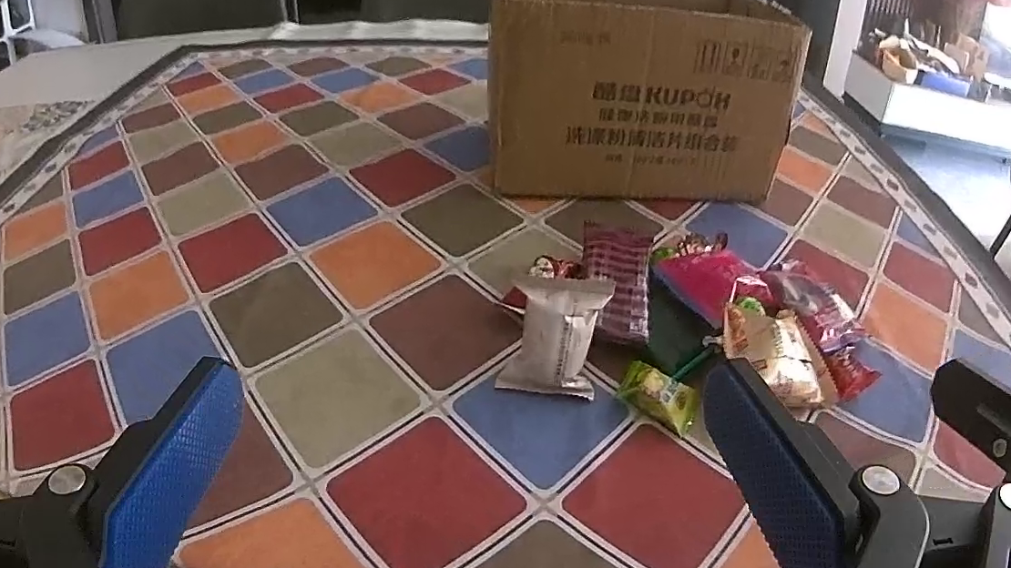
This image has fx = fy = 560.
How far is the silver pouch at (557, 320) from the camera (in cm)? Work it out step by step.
True size ~ 5.8 cm
Endpoints: (543, 393), (566, 278)
Size in the image = sqrt((566 - 543)**2 + (393 - 278)**2) = 117 px
Depth = focal length * true size / size in the image = 560 * 5.8 / 117 = 27.8 cm
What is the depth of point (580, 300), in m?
0.263
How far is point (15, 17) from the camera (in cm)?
148.3
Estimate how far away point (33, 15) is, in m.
1.573
